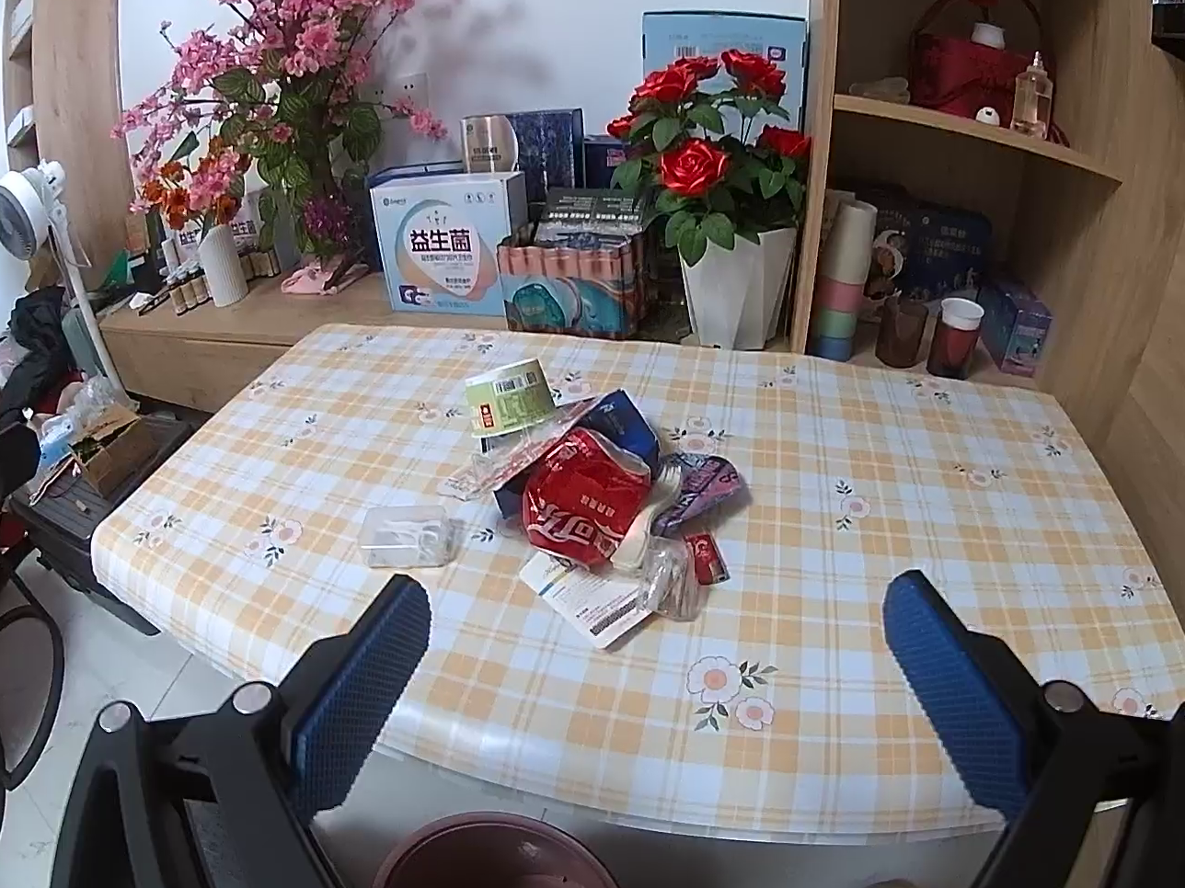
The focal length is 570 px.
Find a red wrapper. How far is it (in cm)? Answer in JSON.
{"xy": [589, 486], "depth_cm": 43.0}
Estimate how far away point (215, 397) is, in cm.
105.5
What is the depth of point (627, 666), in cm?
37.8
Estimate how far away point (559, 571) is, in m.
0.436
